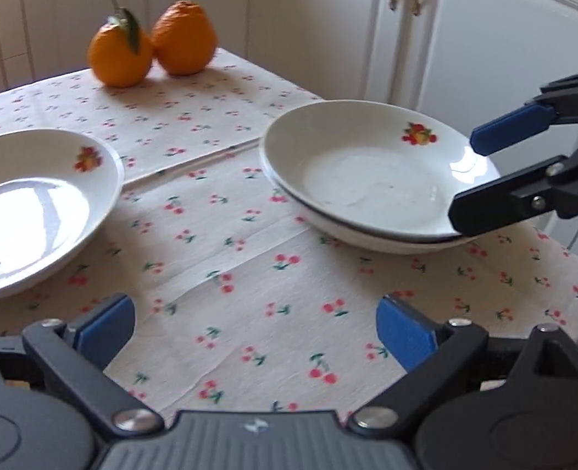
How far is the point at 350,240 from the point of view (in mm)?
243

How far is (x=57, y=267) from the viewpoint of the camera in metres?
0.198

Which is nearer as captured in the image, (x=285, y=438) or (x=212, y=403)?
(x=285, y=438)

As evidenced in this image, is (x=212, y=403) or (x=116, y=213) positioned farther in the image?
(x=116, y=213)

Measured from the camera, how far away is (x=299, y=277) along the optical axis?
0.798 feet

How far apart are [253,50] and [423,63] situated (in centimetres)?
70.4

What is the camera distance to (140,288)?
0.222 meters

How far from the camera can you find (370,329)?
21.9cm

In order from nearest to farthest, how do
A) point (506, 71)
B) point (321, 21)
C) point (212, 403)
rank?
1. point (212, 403)
2. point (506, 71)
3. point (321, 21)

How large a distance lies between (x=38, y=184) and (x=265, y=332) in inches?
8.48

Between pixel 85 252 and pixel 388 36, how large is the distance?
92.6 centimetres

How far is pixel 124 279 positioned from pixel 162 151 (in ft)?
0.483

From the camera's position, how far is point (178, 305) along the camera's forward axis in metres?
0.218

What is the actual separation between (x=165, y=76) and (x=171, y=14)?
0.262 feet

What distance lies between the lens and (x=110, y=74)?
404 mm

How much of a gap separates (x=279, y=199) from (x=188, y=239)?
0.249 ft

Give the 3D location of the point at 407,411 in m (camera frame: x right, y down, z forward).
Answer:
(0.021, 0.031, 0.065)

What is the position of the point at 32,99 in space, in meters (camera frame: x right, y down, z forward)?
(-0.298, -0.153, 0.390)

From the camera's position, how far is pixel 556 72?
2.127ft

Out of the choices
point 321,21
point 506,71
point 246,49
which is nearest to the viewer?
point 506,71

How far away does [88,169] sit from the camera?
275 millimetres

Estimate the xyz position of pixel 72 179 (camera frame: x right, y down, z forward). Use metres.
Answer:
(-0.164, -0.040, 0.280)

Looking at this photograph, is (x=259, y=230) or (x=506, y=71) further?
(x=506, y=71)
